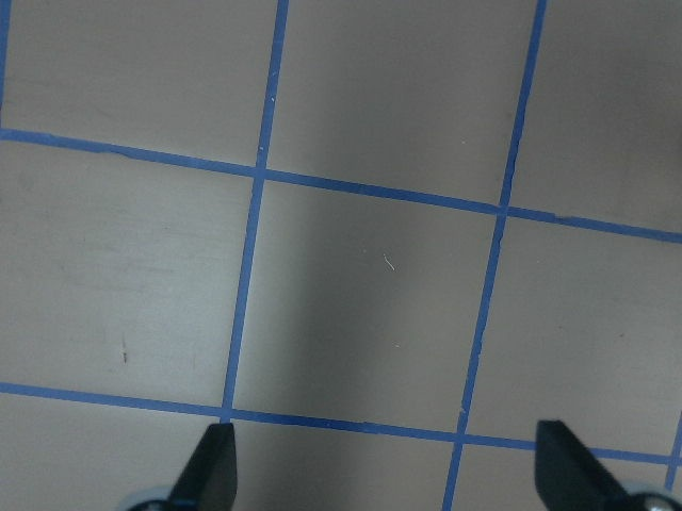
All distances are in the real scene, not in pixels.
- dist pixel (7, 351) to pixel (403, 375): 382 millimeters
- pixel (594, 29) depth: 478 millimeters
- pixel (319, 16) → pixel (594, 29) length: 267 millimeters
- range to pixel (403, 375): 500 millimeters
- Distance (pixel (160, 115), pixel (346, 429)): 355 millimeters
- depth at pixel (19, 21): 436 millimeters
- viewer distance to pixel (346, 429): 501 millimeters
